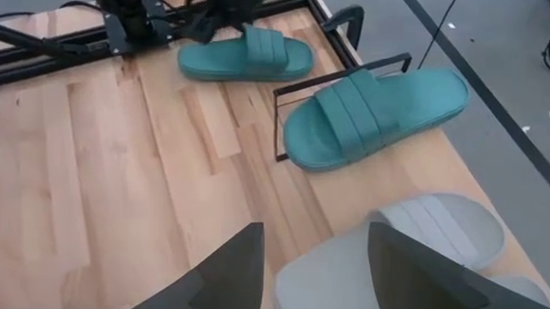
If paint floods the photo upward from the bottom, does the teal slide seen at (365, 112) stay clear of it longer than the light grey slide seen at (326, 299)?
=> yes
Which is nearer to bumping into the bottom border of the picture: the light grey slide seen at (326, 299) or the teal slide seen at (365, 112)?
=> the light grey slide
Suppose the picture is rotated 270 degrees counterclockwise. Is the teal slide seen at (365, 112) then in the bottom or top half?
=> bottom
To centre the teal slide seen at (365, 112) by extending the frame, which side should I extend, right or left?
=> right
